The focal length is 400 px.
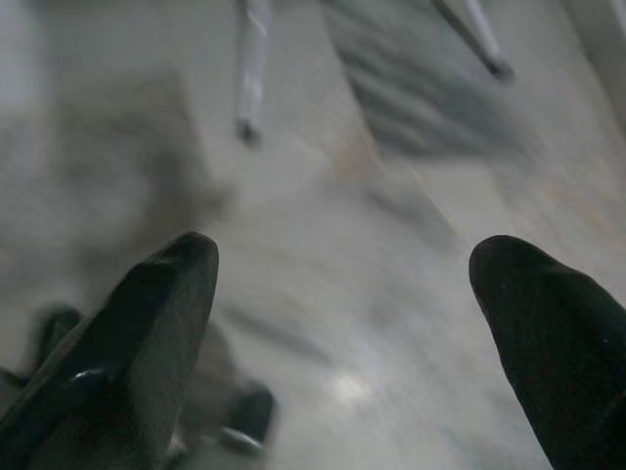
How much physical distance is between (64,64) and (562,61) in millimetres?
1031

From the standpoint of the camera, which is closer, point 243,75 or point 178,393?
point 178,393

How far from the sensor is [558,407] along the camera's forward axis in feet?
0.228

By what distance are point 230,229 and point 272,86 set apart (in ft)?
0.915

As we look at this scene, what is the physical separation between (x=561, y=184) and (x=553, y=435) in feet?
2.745

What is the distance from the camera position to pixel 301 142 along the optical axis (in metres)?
0.699

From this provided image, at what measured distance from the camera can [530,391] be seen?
0.077 m

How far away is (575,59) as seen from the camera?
2.685ft

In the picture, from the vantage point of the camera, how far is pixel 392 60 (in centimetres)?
77.7

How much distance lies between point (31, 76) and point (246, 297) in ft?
2.149

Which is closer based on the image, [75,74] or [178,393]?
[178,393]

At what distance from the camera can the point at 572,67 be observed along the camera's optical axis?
2.673 ft

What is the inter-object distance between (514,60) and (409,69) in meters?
0.227

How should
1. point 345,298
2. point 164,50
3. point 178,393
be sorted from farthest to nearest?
point 164,50 → point 345,298 → point 178,393

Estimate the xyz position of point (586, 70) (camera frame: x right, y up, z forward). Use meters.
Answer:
(0.567, 0.335, 0.817)

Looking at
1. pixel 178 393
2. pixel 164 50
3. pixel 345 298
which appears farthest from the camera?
pixel 164 50

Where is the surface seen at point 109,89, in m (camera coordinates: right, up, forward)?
(-0.410, 0.286, 0.788)

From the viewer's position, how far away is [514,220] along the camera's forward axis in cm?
72.7

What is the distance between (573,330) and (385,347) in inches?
23.46

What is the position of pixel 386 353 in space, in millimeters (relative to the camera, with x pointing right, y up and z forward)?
(117, -194, 629)

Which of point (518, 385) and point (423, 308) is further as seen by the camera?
point (423, 308)

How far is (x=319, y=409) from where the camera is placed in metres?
0.603

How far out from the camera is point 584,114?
31.60 inches
